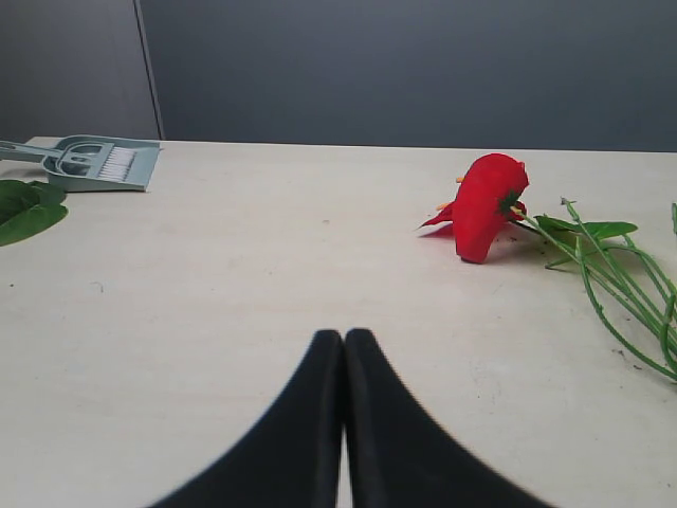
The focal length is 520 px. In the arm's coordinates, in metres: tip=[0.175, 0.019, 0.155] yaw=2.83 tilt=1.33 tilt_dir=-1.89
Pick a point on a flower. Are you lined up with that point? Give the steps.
Flower: pixel (483, 203)
Where the gripper would land if lowered vertically: below the image
Gap right in the image ~ 0.124 m
Gap up in the image ~ 0.281 m
Image right, in the arm's axes = (cos(yaw), sin(yaw)) = (cos(2.83), sin(2.83)) = (-0.952, 0.307)
Image up, in the arm's axes = (-sin(yaw), cos(yaw)) = (-0.307, -0.952)
Move = gap right * image right + gap up * image up = 0.124 * (-0.952, 0.307) + 0.281 * (-0.307, -0.952) = (-0.204, -0.229) m
New position = tip + move = (0.175, 0.019) + (-0.204, -0.229) = (-0.029, -0.210) m
Distance to move = sqrt((-0.204)**2 + (-0.229)**2) = 0.307 m
Lined up (within 0.02 m)? 0.307 >= 0.02, so no
